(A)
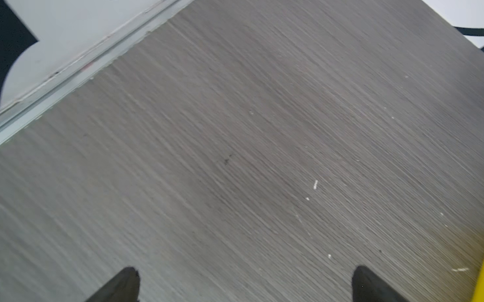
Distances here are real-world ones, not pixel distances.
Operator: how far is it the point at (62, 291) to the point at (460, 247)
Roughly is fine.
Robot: 397 mm
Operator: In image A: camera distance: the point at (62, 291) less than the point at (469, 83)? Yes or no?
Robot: yes
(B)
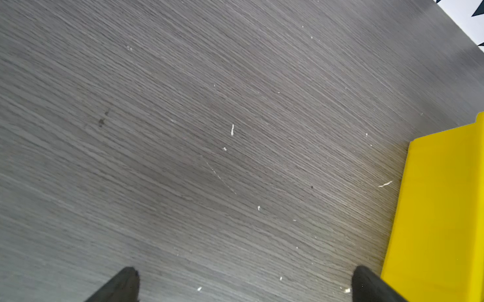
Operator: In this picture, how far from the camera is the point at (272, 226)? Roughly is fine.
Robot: 187 mm
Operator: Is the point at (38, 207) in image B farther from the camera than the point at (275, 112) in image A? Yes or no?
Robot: no
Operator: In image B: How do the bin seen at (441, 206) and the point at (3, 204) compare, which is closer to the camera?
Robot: the point at (3, 204)
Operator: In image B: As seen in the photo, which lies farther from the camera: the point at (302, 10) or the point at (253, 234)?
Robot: the point at (302, 10)
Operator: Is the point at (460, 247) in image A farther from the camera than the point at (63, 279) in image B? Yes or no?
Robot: yes
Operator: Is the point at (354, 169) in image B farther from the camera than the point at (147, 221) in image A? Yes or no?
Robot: yes
